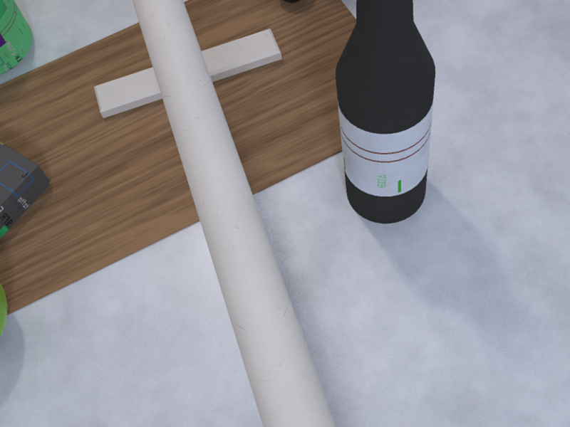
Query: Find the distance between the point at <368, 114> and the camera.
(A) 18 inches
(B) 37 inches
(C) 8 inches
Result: (A)
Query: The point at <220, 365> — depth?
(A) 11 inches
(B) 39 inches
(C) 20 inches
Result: (C)
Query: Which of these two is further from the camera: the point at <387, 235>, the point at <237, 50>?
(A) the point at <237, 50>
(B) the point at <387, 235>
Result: (A)
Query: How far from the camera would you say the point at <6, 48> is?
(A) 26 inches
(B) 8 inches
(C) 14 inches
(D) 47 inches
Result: (A)
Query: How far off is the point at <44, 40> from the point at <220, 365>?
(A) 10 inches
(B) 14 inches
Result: (B)
